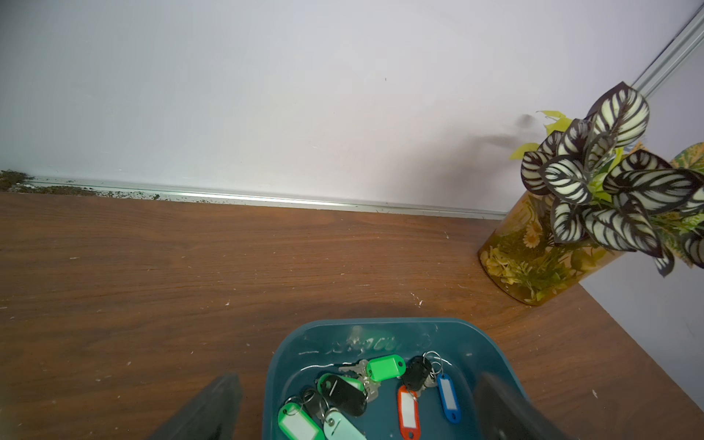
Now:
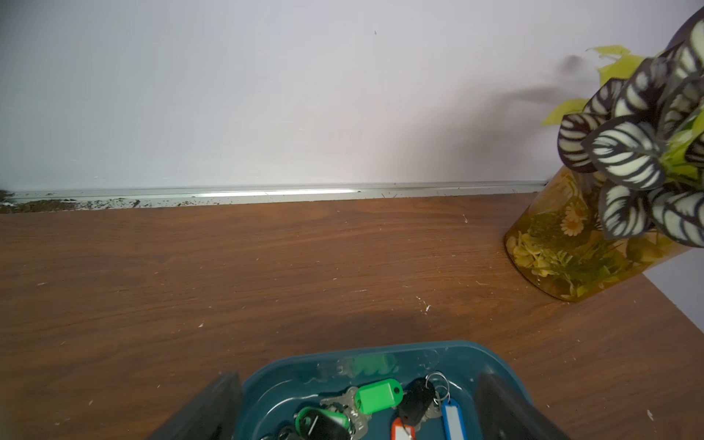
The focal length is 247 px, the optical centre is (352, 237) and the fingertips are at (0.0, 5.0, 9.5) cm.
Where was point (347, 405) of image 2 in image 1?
[360, 373]
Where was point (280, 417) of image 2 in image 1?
[302, 382]
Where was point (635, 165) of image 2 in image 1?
[572, 188]
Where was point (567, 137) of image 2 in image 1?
[527, 168]
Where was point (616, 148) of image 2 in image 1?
[560, 175]
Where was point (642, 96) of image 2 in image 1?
[574, 143]
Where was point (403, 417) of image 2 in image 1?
[407, 384]
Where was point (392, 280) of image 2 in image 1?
[390, 279]
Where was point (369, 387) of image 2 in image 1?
[377, 360]
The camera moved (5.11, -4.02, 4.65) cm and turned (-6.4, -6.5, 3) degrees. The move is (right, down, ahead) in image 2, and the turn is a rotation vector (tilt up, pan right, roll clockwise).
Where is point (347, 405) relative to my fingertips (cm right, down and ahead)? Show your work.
In image 1: (360, 373)
Lens distortion: small
Corrected for the turn = (360, 373) rotated by (6.4, 6.5, -3) degrees = (393, 339)
Parallax in y = 339 − 405 = -66 px
Pixels from centre = 339 − 237 = 102 px
Depth = (focal length × move down − pixels from centre × move ahead) / parallax = (247 × (-4.02) − 102 × 4.65) / (-66) = (-992.94 − 474.3) / (-66) = -1467.24 / (-66) = 22.2 cm
Right of the camera ≈ -0.5 cm
Down from the camera ≈ 14.1 cm
Offset = (right, down, depth) − fingertips = (-0.5, 14.1, 22.2) − (0.0, 5.0, 9.5) = (-0.5, 9.1, 12.7) cm
Between the fingers? no
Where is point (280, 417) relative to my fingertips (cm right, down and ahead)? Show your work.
In image 1: (302, 382)
Lens distortion: small
Corrected for the turn = (302, 382) rotated by (6.4, 6.5, -3) degrees = (339, 347)
Parallax in y = 347 − 417 = -70 px
Pixels from centre = 347 − 237 = 110 px
Depth = (focal length × move down − pixels from centre × move ahead) / parallax = (247 × (-4.02) − 110 × 4.65) / (-70) = (-992.94 − 511.5) / (-70) = -1504.44 / (-70) = 21.5 cm
Right of the camera ≈ -6.2 cm
Down from the camera ≈ 14.6 cm
Offset = (right, down, depth) − fingertips = (-6.2, 14.6, 21.5) − (0.0, 5.0, 9.5) = (-6.2, 9.6, 12.0) cm
Between the fingers? no
